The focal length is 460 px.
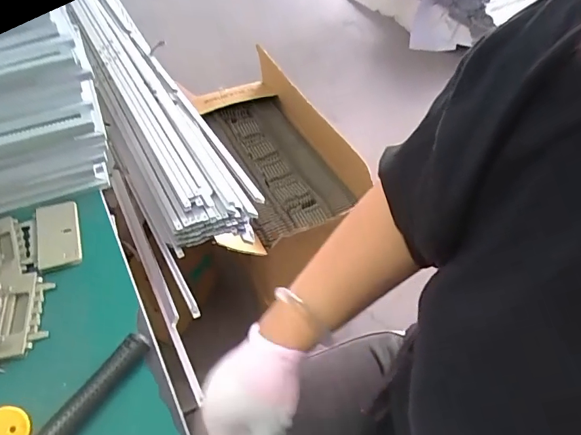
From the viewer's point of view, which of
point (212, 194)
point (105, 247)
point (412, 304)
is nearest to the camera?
point (105, 247)

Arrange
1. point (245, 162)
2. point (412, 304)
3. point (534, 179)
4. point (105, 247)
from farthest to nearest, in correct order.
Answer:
point (245, 162) → point (412, 304) → point (105, 247) → point (534, 179)

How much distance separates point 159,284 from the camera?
684 mm

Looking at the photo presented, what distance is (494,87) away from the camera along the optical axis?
0.794 feet

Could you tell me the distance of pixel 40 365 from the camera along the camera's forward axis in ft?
1.317

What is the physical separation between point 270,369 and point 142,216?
428 millimetres

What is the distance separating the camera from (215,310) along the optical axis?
1.316 meters

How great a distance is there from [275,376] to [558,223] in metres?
0.281

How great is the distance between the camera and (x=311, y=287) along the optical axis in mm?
449

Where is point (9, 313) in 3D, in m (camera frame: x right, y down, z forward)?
(-0.257, 0.088, 0.421)

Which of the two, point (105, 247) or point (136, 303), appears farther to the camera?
point (105, 247)

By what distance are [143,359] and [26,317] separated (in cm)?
12.3

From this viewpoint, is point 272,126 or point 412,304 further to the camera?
point 272,126

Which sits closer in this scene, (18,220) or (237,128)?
(18,220)

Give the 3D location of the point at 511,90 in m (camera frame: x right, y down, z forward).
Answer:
(0.108, -0.062, 0.227)

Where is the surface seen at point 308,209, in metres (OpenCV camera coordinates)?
(0.040, -0.017, 1.025)

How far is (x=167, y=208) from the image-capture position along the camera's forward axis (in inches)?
28.22

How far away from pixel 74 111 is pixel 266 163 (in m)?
0.699

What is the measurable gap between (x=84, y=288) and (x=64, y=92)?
0.637 feet

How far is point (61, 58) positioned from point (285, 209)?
64.6cm

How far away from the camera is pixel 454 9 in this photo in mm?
1898

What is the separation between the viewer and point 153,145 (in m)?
0.782

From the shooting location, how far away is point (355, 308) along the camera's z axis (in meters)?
0.453
